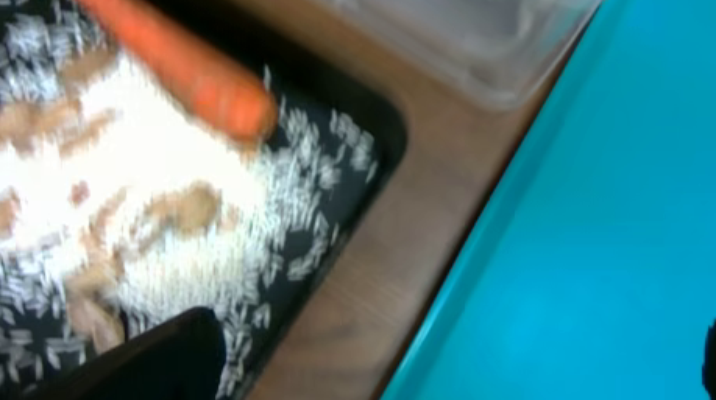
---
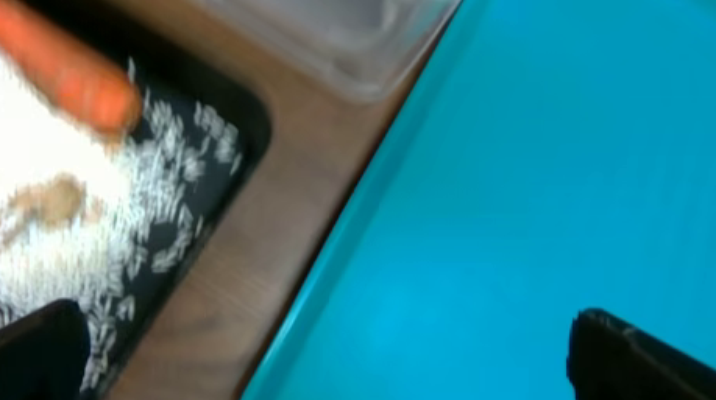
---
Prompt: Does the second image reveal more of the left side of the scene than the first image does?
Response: No

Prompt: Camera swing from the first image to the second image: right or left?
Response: Right

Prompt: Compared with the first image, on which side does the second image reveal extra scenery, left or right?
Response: Right

